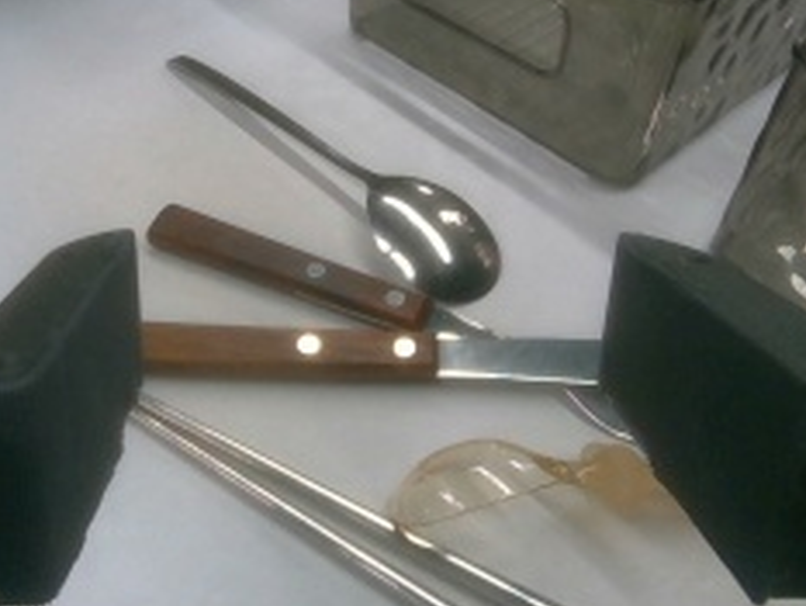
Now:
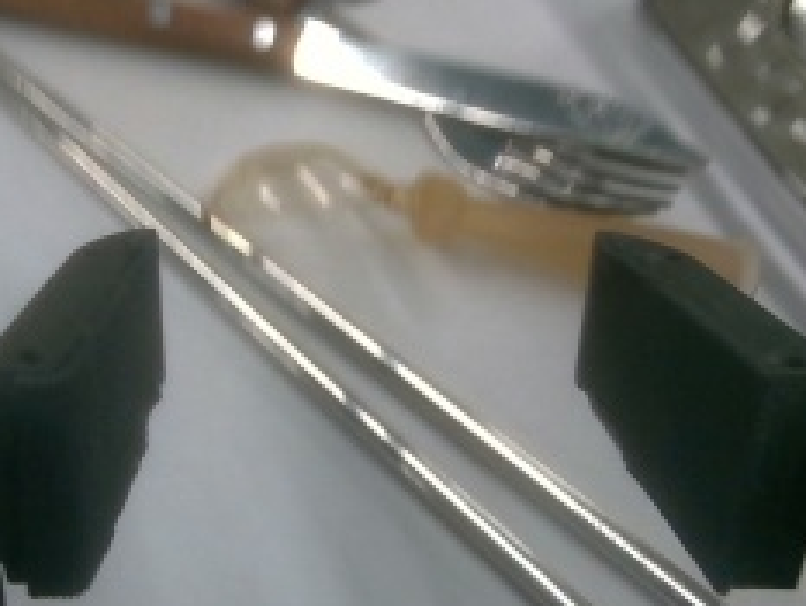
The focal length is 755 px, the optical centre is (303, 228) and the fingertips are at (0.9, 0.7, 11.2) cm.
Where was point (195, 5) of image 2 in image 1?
[334, 332]
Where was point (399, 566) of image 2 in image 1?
out of view
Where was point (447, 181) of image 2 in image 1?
[616, 449]
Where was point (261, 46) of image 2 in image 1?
[404, 357]
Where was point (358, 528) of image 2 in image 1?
out of view
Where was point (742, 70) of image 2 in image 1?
out of view
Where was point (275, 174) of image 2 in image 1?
[451, 475]
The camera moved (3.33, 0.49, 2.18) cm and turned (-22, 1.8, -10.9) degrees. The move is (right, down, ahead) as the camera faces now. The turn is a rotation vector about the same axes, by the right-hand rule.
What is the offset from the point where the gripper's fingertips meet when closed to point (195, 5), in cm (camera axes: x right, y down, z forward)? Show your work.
Same point in image 1: (334, 332)
Lens distortion: small
Corrected for the turn = (334, 332) rotated by (22, -1.8, 10.9) degrees = (318, 41)
Parallax in x = 318 - 195 = 123 px
Pixels from centre = 318 - 303 = 15 px
Depth = (focal length · move right - pixels from centre · move ahead) / parallax = (755 · 3.33 - 15 · 2.18) / 123 = (2514.15 - 32.7) / 123 = 2481.45 / 123 = 20.2 cm
Right of the camera = (x - centre x) · depth / focal length = (195 - 303) · 20.2 / 755 = -2.9 cm
Down from the camera = (y - centre y) · depth / focal length = (5 - 228) · 20.2 / 755 = -6.0 cm
From the fingertips = (right, down, depth) - fingertips = (-2.9, -6.0, 20.2) - (0.9, 0.7, 11.2) = (-3.8, -6.7, 9.0) cm
Would closing now pinch that exact spot? no
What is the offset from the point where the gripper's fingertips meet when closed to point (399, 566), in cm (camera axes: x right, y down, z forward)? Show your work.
Same point in image 1: out of view, so can't triangulate
Estimated depth ≈ 15.9 cm
Right of the camera = (x - centre x) · depth / focal length = (399 - 303) · 15.9 / 755 = 2.0 cm
Down from the camera = (y - centre y) · depth / focal length = (566 - 228) · 15.9 / 755 = 7.1 cm
From the fingertips = (right, down, depth) - fingertips = (2.0, 7.1, 15.9) - (0.9, 0.7, 11.2) = (1.1, 6.4, 4.7) cm
Would closing now pinch that exact spot? no
